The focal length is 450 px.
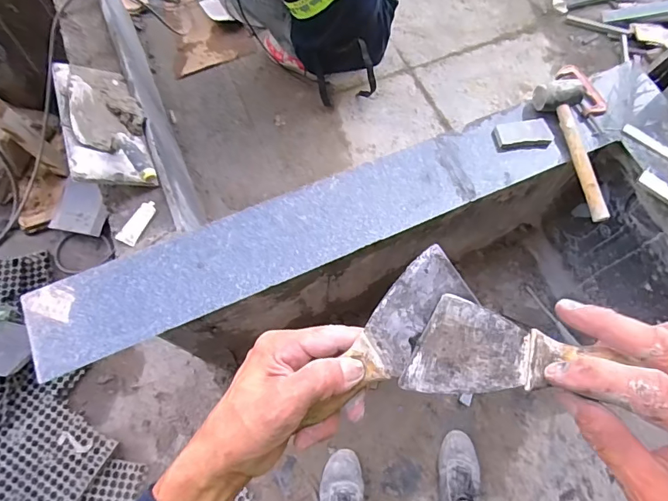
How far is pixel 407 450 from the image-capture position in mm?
1362

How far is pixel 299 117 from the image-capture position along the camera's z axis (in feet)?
5.294

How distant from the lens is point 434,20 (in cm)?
183.2

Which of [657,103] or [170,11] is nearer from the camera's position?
[657,103]

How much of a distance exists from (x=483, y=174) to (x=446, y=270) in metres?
0.783

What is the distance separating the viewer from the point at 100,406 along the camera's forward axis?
1431 millimetres

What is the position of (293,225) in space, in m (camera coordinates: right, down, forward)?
(-0.083, -0.054, 0.946)

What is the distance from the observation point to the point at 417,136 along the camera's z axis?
156.4 cm

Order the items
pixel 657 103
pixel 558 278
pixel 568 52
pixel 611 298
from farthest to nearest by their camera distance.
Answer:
1. pixel 568 52
2. pixel 558 278
3. pixel 611 298
4. pixel 657 103

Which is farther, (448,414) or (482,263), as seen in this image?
(482,263)

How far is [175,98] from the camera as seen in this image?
5.523 ft

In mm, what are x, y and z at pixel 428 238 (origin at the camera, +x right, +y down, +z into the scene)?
(264, -33, 1236)

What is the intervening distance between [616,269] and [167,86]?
165.9cm

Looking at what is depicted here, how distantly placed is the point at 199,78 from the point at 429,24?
951 mm

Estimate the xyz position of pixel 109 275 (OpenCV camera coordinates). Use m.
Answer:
(-0.445, 0.049, 0.913)

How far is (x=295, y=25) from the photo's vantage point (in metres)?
1.411

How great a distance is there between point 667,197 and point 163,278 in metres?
1.124

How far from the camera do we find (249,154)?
5.147ft

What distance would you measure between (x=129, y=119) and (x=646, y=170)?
120.3 cm

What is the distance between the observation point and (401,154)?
101.3 cm

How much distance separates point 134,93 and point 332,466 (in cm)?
112.8

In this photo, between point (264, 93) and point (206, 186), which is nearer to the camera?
point (206, 186)

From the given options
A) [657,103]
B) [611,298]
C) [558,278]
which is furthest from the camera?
[558,278]
